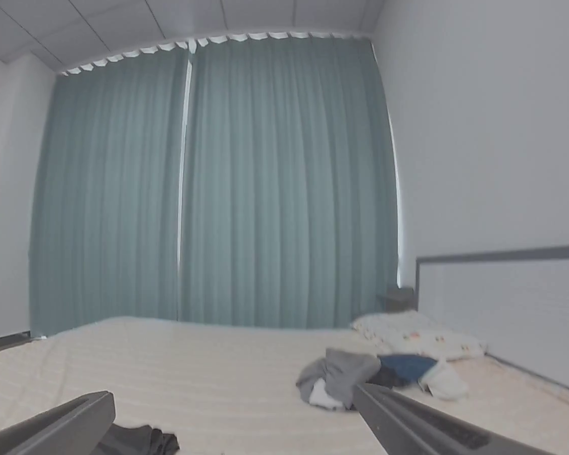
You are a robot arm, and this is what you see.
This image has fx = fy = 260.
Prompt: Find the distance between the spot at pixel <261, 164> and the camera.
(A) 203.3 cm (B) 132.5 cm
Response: A

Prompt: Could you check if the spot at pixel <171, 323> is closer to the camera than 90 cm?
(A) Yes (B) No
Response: B

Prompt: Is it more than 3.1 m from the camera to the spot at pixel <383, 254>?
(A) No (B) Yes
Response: A

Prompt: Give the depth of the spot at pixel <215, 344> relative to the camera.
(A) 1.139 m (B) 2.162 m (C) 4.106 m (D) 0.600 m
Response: A

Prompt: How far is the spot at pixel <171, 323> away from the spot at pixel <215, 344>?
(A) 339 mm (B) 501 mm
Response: B

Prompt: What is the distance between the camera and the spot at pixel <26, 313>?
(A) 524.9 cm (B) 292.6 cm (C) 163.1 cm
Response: C

